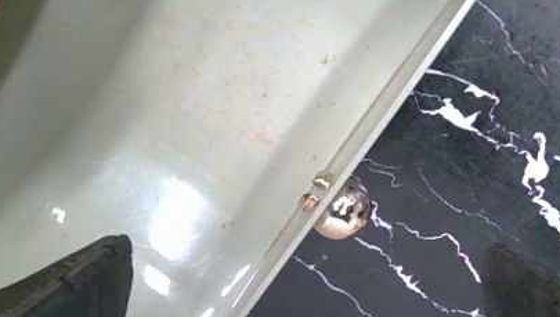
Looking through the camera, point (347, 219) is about 263 millimetres away.
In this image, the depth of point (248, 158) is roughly 249 millimetres.
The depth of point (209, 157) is 251 millimetres.
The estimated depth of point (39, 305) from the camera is 102 millimetres.
